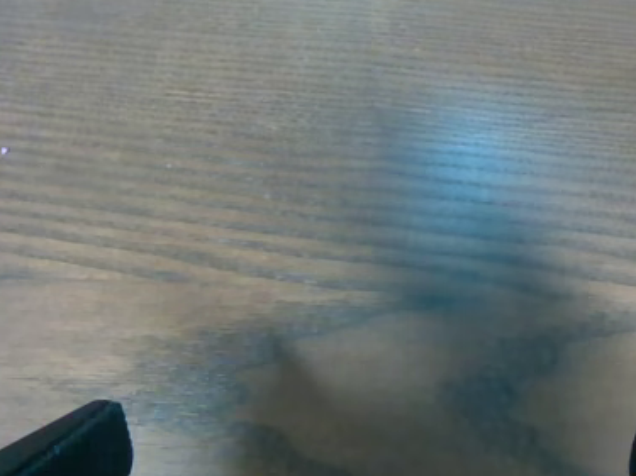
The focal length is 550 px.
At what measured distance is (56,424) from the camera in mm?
85

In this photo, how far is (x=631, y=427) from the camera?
6.44 inches

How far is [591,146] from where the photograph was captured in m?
0.21

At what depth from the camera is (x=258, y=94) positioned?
8.97 inches

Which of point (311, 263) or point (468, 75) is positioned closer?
point (311, 263)

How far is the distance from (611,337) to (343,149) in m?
0.12

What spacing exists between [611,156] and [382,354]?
12.1cm

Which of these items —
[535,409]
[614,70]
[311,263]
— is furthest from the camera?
[614,70]

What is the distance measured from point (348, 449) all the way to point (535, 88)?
160 mm

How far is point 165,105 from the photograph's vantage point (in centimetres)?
22.8

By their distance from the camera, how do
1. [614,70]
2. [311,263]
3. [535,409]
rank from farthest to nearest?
[614,70], [311,263], [535,409]

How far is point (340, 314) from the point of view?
0.610 ft

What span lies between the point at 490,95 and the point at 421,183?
0.173ft

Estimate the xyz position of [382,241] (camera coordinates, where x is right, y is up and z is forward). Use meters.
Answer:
(0.023, -0.001, 0.196)

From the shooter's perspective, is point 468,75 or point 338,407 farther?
point 468,75

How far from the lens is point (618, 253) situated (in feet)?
0.62

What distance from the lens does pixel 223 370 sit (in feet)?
0.59

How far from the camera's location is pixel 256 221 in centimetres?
20.3

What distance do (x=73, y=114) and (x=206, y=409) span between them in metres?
0.13

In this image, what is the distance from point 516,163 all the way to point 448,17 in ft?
0.26

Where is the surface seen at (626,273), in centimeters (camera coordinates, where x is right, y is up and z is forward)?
(11.0, -1.3, 18.5)

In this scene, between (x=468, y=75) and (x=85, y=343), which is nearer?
(x=85, y=343)

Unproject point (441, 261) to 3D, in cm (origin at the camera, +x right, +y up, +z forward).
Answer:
(4.4, -0.8, 19.2)
